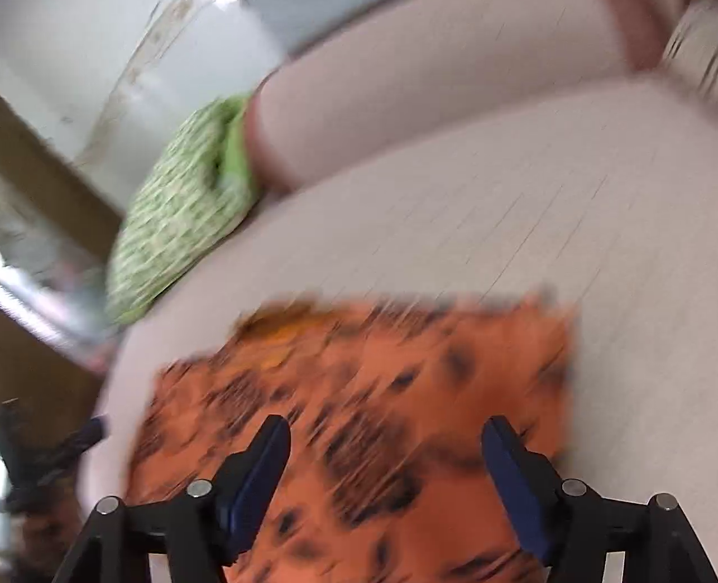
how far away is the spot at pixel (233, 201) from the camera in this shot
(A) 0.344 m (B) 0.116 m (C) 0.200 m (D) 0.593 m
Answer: D
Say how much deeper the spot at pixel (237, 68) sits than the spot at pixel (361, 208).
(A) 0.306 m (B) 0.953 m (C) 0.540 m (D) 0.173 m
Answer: A
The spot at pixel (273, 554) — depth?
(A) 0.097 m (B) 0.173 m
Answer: B
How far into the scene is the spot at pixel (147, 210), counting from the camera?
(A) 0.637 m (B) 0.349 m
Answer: A
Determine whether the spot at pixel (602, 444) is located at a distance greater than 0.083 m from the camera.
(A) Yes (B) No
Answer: A
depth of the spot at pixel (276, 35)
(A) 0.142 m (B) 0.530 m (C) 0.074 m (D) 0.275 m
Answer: B
